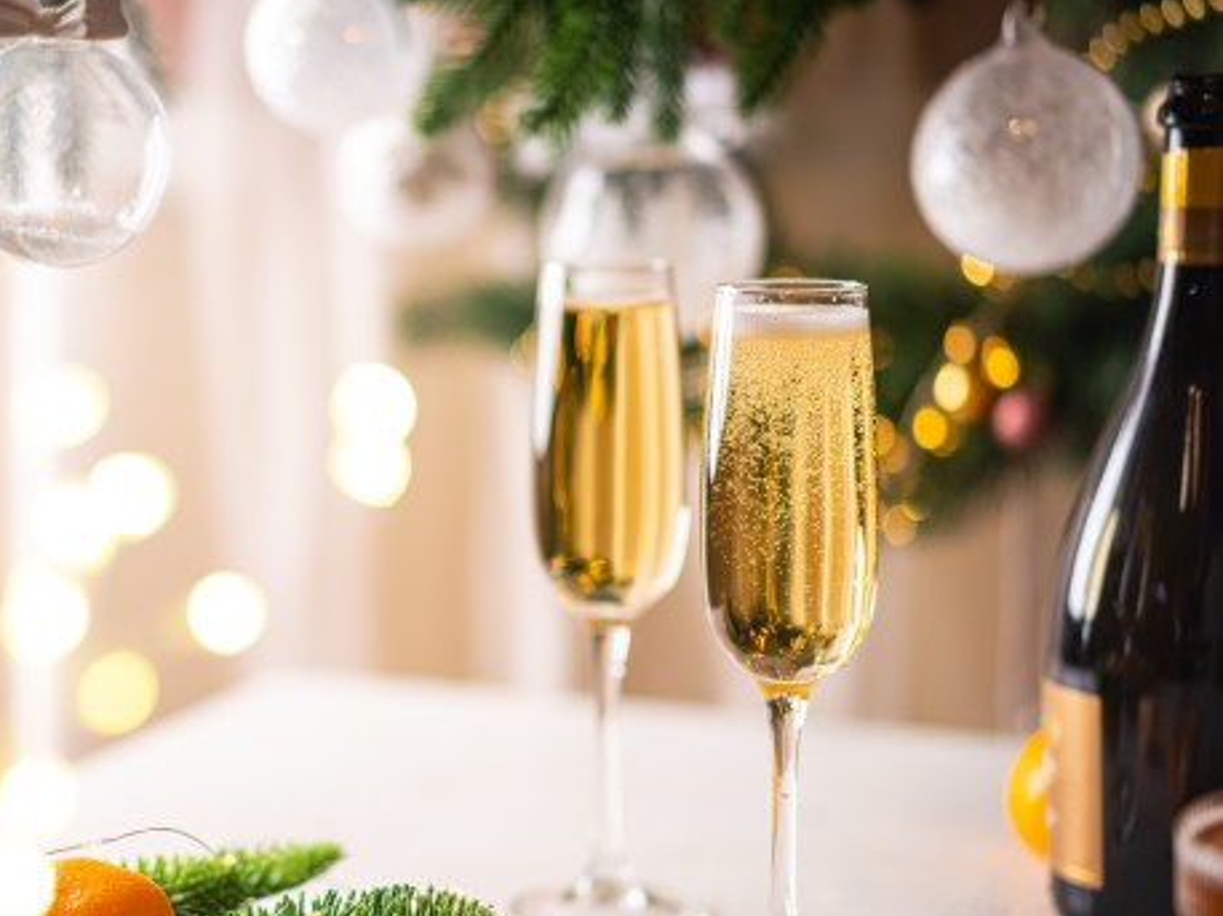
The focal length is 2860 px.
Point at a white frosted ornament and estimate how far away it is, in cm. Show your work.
Pixel: (1026, 156)
Endpoints: (1024, 273), (1032, 17)
Span in pixels = √((1032 - 1024)² + (273 - 17)²) = 256 px
Actual span ≈ 9.2 cm
Depth = focal length · actual span / span in pixels = 2860 · 9.2 / 256 = 102.8 cm
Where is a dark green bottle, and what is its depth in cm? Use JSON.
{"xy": [1149, 572], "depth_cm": 97.4}
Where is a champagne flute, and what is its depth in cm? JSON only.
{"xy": [789, 580], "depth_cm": 87.2}
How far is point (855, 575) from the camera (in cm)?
87.4
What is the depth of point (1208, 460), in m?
0.97
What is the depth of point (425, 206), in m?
1.35
